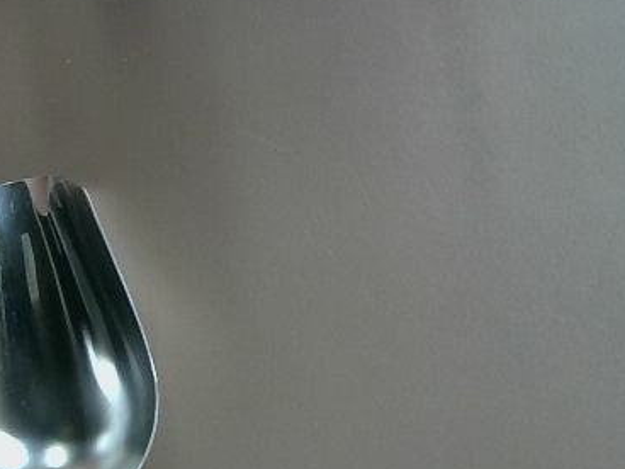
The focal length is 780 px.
Depth of the steel scoop seen at (33, 371) from the viewer (inches)? Number only.
Answer:
12.9
the camera and the surface at (454, 344) less than 31 in apart?
Answer:
yes
How far away from the viewer does the surface at (304, 446) sit (inches)? Number only.
Answer:
14.0
What is the depth value of the surface at (411, 435) (inches)? Number only.
Answer:
14.2
